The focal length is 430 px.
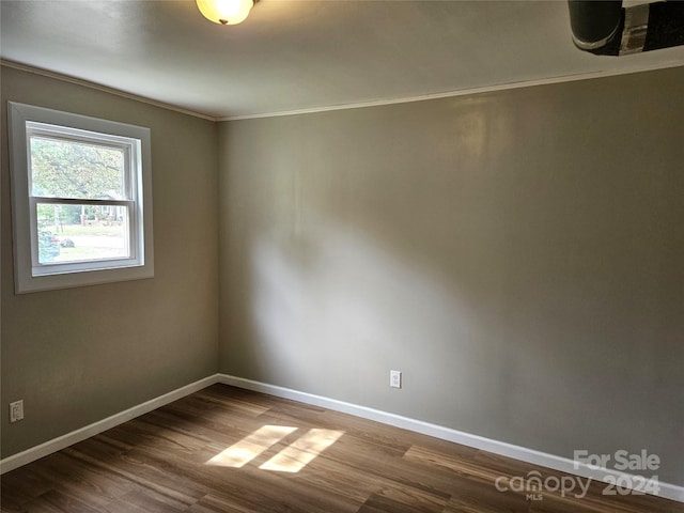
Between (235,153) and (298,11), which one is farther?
(235,153)

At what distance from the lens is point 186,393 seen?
3.78 m

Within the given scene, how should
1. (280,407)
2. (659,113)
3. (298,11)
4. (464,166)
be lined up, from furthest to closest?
(280,407), (464,166), (659,113), (298,11)

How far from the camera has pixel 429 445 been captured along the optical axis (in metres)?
3.01

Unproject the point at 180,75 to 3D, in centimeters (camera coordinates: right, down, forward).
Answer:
(-99, -110, 265)

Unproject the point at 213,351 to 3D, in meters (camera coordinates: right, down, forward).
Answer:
(-1.20, 0.88, 4.06)

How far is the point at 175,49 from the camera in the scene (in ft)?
7.31

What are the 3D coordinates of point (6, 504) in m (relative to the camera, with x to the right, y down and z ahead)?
(-1.77, 1.32, 2.30)

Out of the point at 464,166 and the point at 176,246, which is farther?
the point at 176,246

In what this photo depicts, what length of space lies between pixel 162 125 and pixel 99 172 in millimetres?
633

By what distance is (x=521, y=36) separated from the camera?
2.05 m

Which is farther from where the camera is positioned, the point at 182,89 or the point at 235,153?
the point at 235,153

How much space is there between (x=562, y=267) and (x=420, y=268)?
35.9 inches

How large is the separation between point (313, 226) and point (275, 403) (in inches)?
60.0

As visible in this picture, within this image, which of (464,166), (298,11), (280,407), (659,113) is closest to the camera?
(298,11)

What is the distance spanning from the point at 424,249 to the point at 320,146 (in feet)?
3.87

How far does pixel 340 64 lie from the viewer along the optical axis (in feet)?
8.01

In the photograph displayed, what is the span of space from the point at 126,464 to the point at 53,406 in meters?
0.62

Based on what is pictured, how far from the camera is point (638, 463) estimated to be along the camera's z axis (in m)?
2.53

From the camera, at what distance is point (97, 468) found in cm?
265

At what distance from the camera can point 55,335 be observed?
2.80 m

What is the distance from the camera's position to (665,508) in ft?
7.79

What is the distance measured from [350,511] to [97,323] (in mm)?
2095
